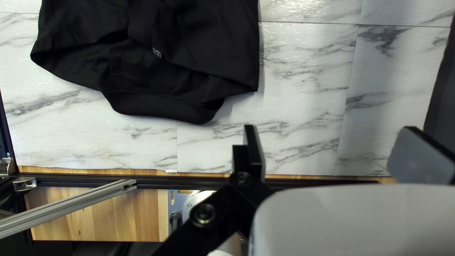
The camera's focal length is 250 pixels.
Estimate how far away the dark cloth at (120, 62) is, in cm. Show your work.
Actual size ~ 35.9 cm
Edges: (34, 62), (258, 62)
Size in the image = 258 - 34 = 224 px
Distance from the camera = focal length * actual size / size in the image = 250 * 35.9 / 224 = 40.1 cm
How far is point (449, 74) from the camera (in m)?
0.443
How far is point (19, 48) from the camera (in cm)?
41.5
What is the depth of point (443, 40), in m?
0.423
